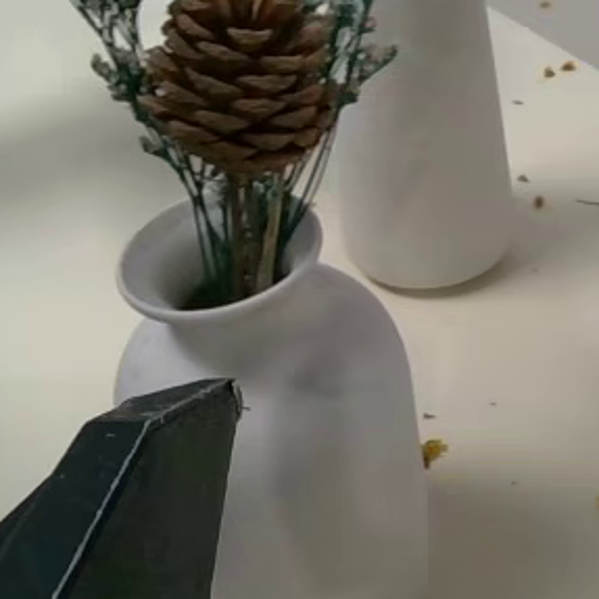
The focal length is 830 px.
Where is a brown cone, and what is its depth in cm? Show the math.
Pixel: (241, 97)
Edge pixels: (165, 22), (331, 119)
Apparent span = √((331 − 165)² + (119 − 22)²) = 192 px
True span ≈ 3.6 cm
Depth = focal length × true span / apparent span = 830 × 3.6 / 192 = 15.6 cm
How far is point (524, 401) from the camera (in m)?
0.33
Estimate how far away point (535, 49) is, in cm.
53.0
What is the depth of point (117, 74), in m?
0.17
